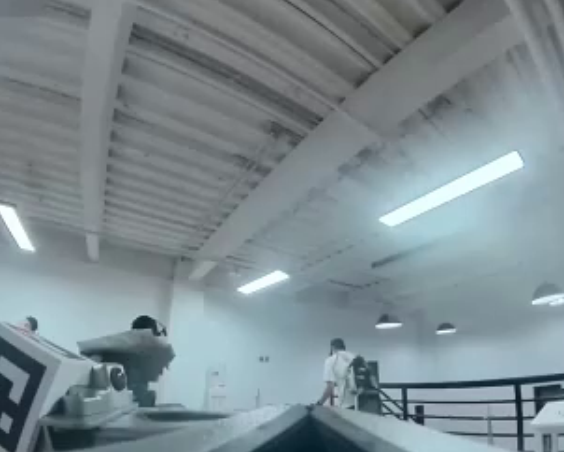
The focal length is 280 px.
1. Identify whichever of pixel column 204, row 391 and pixel column 210, row 312 lies farther from the camera.
Pixel column 210, row 312.
2. State how much farther from the camera pixel column 419, row 142 is than pixel column 426, row 25.
Approx. 0.84 m.
3. Distance of pixel column 183, row 66 from the lens?
Approx. 1.78 m.
